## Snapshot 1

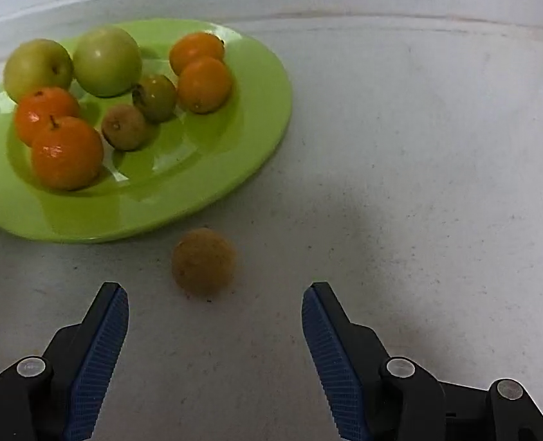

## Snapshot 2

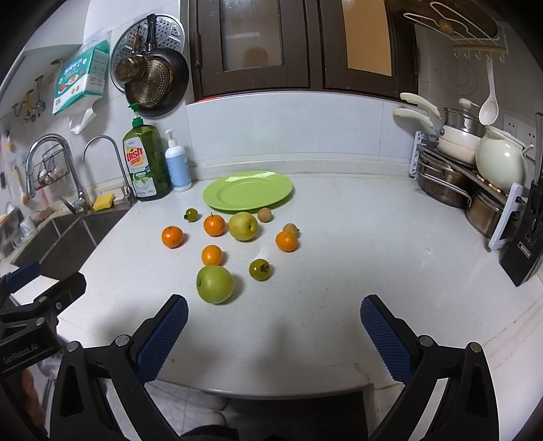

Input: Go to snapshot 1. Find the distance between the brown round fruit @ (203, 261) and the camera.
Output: 0.16 metres
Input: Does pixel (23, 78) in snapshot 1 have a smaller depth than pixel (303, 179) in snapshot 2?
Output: yes
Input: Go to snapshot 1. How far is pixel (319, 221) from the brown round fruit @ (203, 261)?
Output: 0.07 metres
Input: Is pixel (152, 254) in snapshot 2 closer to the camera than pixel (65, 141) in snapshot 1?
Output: no
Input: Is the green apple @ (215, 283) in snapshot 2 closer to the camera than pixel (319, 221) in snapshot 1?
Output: no
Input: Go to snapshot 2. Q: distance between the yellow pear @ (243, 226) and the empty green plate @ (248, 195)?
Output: 0.19 metres
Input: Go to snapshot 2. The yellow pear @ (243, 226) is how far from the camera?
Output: 0.34 metres
